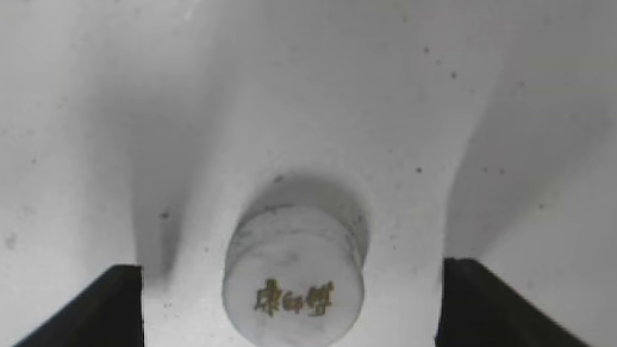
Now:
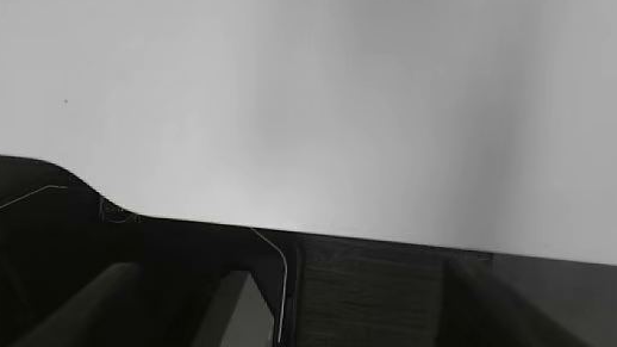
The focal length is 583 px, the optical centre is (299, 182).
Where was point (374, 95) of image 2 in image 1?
out of view
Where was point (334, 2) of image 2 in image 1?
out of view
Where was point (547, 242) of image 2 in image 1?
out of view
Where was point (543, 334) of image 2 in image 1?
on the gripper
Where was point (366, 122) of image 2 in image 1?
out of view
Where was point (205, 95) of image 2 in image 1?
out of view
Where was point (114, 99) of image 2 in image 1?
out of view
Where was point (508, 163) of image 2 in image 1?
out of view
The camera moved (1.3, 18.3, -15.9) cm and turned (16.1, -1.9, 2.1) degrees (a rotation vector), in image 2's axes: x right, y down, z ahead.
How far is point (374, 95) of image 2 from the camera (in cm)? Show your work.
Match in image 1: out of view, so can't triangulate
Depth by eye ≈ 28.9 cm
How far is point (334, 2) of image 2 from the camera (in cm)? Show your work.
Match in image 1: out of view, so can't triangulate
Depth by eye ≈ 28.1 cm
